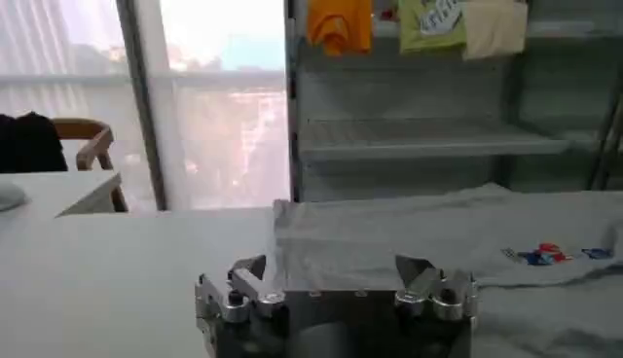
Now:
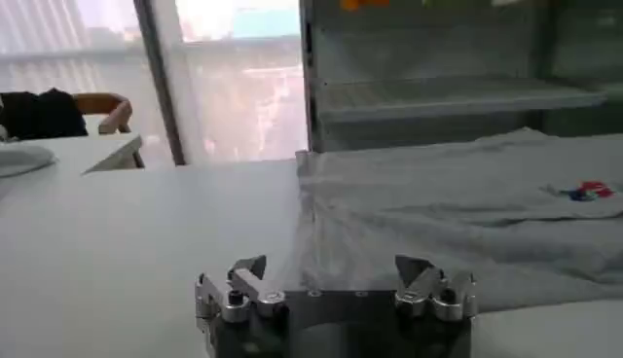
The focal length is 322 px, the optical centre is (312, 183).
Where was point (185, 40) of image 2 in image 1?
[172, 67]
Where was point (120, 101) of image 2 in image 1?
[101, 128]
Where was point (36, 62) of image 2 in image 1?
[18, 85]
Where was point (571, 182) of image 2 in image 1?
[530, 244]
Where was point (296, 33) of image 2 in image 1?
[282, 66]
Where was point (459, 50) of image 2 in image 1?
[436, 93]
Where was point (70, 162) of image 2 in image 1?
[44, 203]
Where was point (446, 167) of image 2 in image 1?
[417, 224]
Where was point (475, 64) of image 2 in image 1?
[451, 107]
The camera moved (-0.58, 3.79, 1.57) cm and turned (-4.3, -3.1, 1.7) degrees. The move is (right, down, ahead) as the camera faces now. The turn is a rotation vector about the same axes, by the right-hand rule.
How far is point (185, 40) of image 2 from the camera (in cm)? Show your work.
Same point in image 1: (172, 67)
Lens distortion: small
With the camera's turn undone = (172, 67) rotated by (4.3, 3.1, -1.7) degrees = (185, 46)
Parallax in y = 46 - 40 = 6 px, too small to triangulate
Depth by eye: about 146.5 cm
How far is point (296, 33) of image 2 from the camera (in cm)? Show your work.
Same point in image 1: (282, 66)
Lens distortion: small
With the camera's turn undone = (282, 66) rotated by (4.3, 3.1, -1.7) degrees = (295, 39)
Parallax in y = 39 - 33 = 6 px, too small to triangulate
Depth by eye: about 142.2 cm
